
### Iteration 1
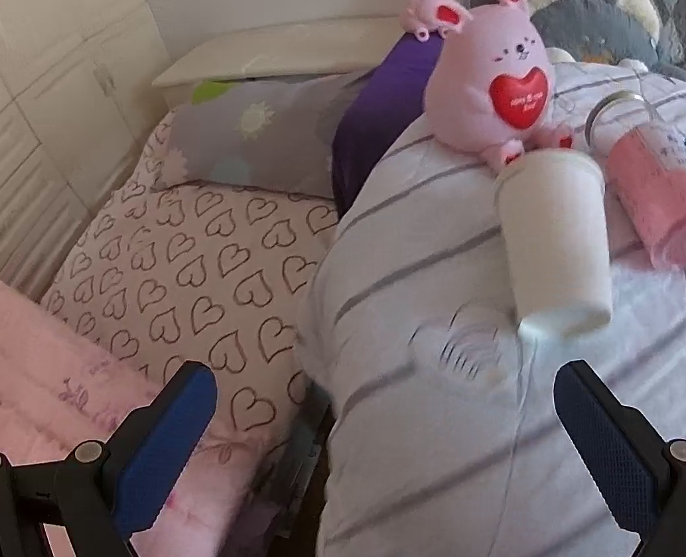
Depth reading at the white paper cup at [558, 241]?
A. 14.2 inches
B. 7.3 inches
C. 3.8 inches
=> B.
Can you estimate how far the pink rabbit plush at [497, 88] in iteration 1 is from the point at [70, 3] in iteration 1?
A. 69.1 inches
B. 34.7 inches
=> A.

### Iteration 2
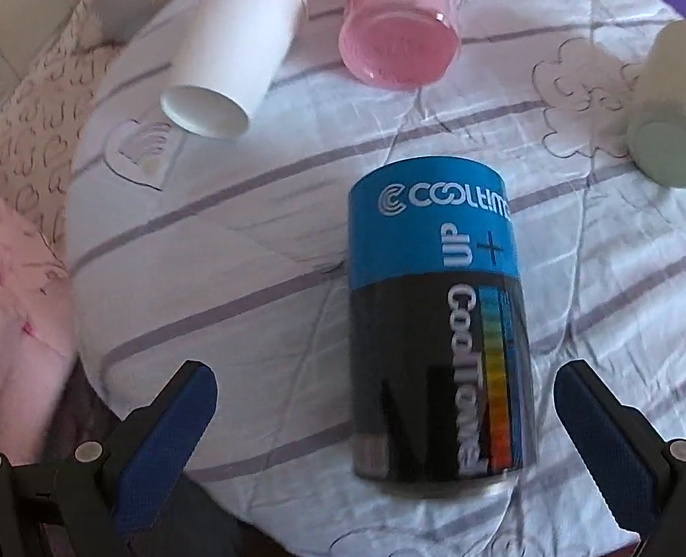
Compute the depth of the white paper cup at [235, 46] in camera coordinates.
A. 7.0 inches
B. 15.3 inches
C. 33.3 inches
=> A.
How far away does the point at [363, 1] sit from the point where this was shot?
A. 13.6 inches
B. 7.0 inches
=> B.
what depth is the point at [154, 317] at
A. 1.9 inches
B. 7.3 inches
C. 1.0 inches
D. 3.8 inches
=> B.
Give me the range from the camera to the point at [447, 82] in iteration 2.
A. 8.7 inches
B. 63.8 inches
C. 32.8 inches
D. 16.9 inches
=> A.
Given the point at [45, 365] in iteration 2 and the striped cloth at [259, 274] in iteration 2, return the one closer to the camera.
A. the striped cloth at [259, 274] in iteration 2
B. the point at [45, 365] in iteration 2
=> A.
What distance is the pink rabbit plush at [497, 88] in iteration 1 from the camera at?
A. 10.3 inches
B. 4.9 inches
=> A.
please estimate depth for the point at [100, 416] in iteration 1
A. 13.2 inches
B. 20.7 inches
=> B.
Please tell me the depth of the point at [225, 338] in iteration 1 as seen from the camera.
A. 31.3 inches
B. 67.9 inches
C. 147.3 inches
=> A.
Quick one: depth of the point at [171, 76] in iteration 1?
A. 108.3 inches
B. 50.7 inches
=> B.
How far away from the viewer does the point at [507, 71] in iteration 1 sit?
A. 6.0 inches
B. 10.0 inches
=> B.
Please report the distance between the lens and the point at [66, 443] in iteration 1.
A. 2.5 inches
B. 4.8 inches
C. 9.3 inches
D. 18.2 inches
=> D.
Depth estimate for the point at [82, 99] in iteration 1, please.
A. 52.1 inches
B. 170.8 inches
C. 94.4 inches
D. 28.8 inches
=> A.
